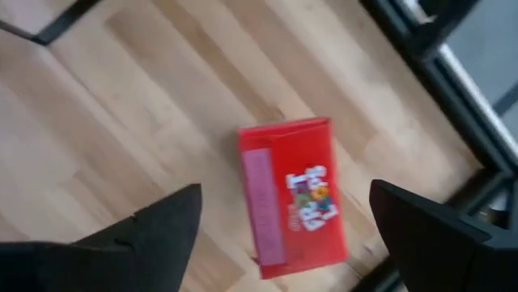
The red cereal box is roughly 4.3 cm across.
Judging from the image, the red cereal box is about 7.1 cm long.
